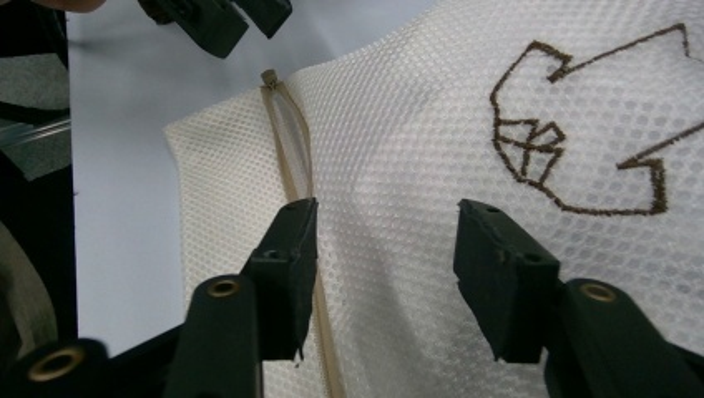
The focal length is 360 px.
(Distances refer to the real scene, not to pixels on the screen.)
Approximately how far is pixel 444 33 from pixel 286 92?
10.5cm

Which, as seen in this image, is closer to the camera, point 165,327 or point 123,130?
point 165,327

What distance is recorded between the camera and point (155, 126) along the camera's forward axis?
260mm

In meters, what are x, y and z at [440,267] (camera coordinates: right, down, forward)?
(0.033, 0.026, 0.134)

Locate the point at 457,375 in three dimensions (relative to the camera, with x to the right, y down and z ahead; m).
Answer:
(0.039, 0.065, 0.131)

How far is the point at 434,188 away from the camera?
0.498 feet

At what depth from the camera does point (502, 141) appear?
0.144 metres

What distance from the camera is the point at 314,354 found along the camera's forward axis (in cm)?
17.1

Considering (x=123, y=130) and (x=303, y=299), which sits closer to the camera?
(x=303, y=299)

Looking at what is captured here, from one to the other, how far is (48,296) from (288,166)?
0.255 meters

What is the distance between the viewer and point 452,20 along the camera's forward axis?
0.176 meters

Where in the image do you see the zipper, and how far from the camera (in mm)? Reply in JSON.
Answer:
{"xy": [293, 141], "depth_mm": 229}

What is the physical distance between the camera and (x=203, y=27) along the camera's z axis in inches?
6.38

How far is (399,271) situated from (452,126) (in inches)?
2.59

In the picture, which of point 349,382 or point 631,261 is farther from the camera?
point 349,382

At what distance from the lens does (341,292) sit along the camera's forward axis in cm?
17.8

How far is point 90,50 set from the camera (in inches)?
12.11

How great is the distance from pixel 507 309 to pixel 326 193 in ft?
0.427
